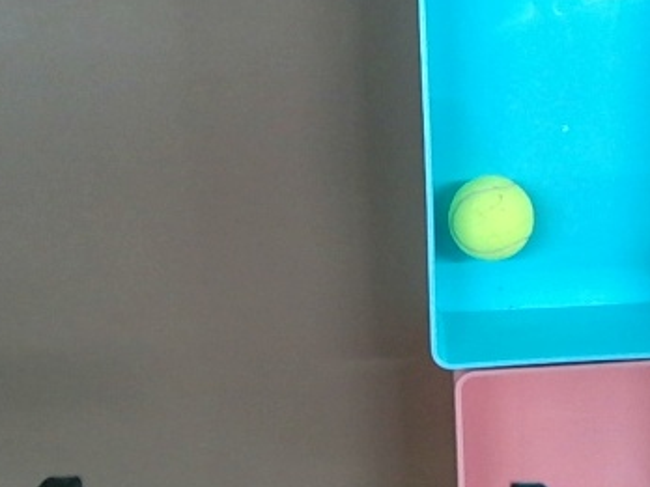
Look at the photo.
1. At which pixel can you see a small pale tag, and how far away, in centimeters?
Small pale tag not visible
2. Give a pixel on the blue bin, and its distance along the optical axis in centimeters.
[626, 68], 58 centimeters
3. I'd like the distance from the camera to the tennis ball. Round it.
54 centimeters
